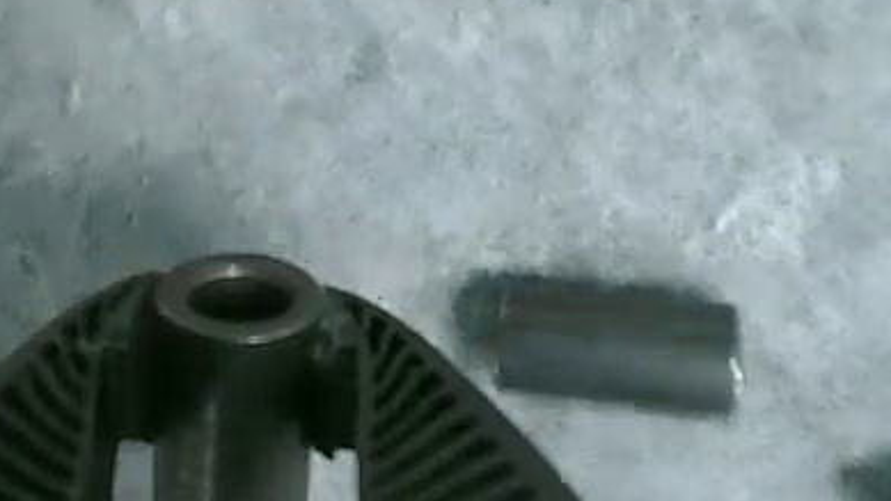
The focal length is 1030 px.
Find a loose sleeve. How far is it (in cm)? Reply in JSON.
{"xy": [601, 344], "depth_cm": 14.9}
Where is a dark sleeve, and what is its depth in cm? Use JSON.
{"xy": [230, 472], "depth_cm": 11.1}
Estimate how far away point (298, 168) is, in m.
0.177
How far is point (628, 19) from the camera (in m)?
0.163
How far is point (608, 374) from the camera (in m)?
0.148
